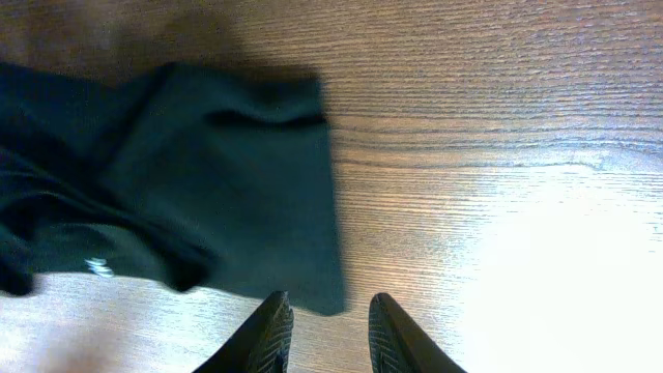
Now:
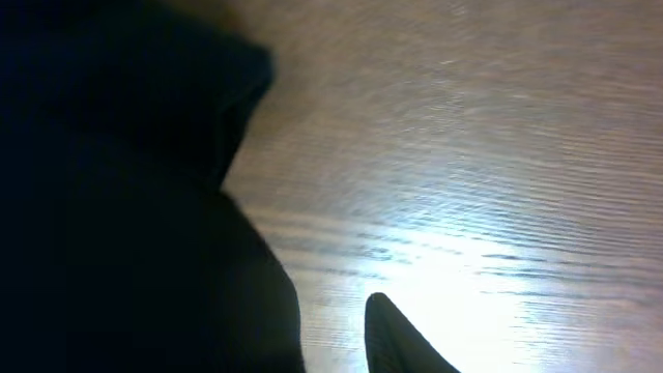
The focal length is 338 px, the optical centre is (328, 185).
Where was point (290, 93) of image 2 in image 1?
[233, 26]
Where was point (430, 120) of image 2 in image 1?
[332, 22]
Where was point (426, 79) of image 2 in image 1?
out of view
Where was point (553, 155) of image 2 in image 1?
[450, 28]
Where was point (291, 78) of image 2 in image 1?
[231, 15]
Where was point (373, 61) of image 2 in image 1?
out of view
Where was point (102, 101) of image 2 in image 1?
[135, 56]
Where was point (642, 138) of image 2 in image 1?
out of view
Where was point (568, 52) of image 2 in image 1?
out of view
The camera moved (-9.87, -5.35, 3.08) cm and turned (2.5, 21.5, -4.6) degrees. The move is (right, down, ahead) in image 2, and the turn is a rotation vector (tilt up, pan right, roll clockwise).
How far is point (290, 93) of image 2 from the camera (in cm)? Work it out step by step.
Match in image 1: (233, 26)
Lens distortion: small
With the camera's turn undone = (233, 26) rotated by (-2.5, -21.5, 4.6) degrees = (92, 1)
Shift in x = 92 − 290 = -198 px
Pixels from centre = 92 − 328 = -236 px
Depth = (focal length × move right − pixels from centre × move ahead) / shift = (338 × (-9.87) − (-236) × 3.08) / (-198) = (-3336.06 − (-726.88)) / (-198) = -2609.18 / (-198) = 13.2 cm
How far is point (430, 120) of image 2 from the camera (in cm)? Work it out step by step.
Match in image 1: (332, 22)
Lens distortion: small
With the camera's turn undone = (332, 22) rotated by (-2.5, -21.5, 4.6) degrees = (215, 26)
Shift in x = 215 − 430 = -215 px
Pixels from centre = 215 − 328 = -113 px
Depth = (focal length × move right − pixels from centre × move ahead) / shift = (338 × (-9.87) − (-113) × 3.08) / (-215) = (-3336.06 − (-348.04)) / (-215) = -2988.02 / (-215) = 13.9 cm
